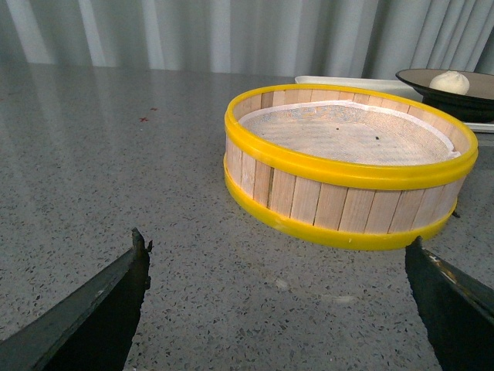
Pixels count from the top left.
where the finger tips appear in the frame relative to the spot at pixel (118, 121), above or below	below
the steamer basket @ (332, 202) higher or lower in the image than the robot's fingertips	higher
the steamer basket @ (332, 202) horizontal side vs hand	right
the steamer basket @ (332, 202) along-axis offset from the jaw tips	0.10 metres
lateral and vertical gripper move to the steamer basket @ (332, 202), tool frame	right: 0.05 metres / down: 0.04 metres
